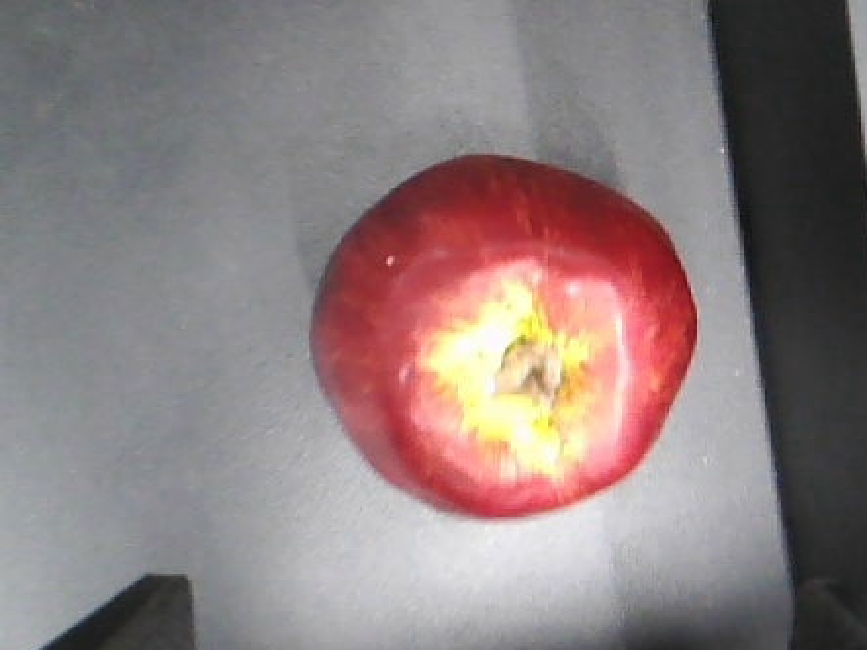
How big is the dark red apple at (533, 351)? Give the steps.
Actual span: about 6.9 cm
Edges: (332, 261), (665, 411)
Apparent span = sqrt((665 - 332)^2 + (411 - 261)^2) = 365 px
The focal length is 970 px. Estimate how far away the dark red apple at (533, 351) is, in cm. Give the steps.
Distance = focal length * actual span / apparent span = 970 * 6.9 / 365 = 18.3 cm
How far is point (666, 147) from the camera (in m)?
0.24
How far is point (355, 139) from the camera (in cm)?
23.2
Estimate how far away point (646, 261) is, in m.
0.17
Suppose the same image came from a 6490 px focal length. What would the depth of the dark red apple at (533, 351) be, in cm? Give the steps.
Distance = focal length * actual span / apparent span = 6490 * 6.9 / 365 = 122.7 cm
